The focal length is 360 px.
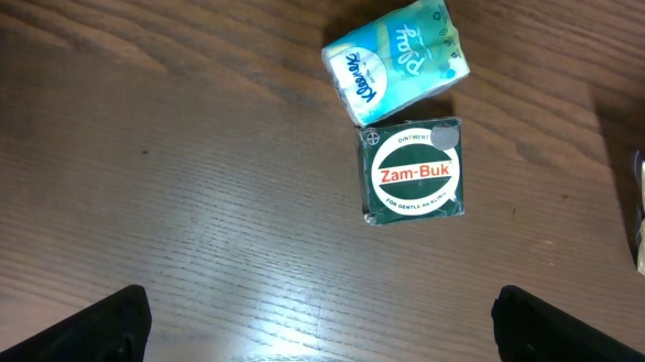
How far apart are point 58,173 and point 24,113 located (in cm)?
4.3

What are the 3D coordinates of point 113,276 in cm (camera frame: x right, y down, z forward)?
(-15.0, 6.9, 25.4)

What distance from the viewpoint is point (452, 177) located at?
0.741ft

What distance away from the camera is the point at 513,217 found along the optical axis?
0.851 feet

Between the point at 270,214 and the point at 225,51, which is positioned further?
the point at 270,214

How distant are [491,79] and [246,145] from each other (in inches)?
6.71

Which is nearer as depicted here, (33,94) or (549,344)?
(549,344)

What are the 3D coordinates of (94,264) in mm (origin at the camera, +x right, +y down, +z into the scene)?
(-163, 60, 251)

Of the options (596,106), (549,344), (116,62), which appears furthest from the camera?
(596,106)

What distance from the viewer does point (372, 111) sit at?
0.690 ft

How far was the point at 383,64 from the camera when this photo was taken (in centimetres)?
20.3

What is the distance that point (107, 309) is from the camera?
0.080m

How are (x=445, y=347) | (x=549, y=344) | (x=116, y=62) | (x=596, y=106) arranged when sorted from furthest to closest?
(x=445, y=347) → (x=596, y=106) → (x=116, y=62) → (x=549, y=344)

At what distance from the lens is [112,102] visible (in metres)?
0.230

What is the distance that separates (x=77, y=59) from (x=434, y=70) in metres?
0.222

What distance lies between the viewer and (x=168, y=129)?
0.235m

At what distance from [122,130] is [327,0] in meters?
0.158

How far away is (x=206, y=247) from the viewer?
253 mm

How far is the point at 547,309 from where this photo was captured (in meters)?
0.079

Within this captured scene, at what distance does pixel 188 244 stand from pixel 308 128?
118 millimetres

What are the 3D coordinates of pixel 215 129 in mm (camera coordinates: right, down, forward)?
(-71, -34, 237)

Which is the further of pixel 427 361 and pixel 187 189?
pixel 427 361

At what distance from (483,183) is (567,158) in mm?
62
